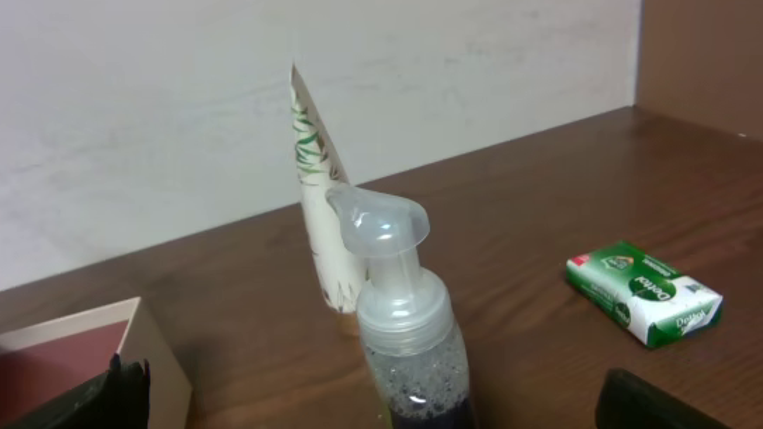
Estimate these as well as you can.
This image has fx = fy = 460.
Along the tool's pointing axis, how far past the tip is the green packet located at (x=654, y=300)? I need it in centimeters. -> ~18.4 cm
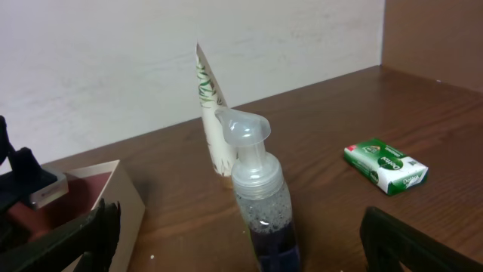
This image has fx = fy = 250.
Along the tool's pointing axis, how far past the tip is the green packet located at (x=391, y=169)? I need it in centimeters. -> ~18.4 cm
